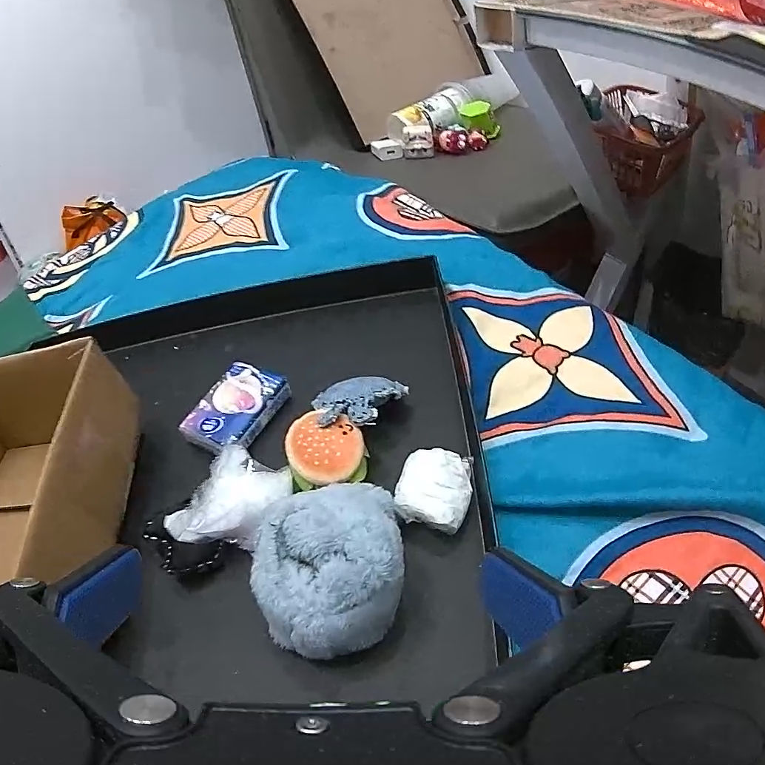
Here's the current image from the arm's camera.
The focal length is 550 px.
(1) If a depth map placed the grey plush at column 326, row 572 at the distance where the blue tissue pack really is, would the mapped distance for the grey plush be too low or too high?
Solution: Too high
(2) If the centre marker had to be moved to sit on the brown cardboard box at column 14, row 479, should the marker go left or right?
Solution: Left
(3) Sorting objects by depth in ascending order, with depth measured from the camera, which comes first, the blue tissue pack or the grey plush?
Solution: The grey plush
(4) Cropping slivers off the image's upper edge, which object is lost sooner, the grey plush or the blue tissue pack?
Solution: The blue tissue pack
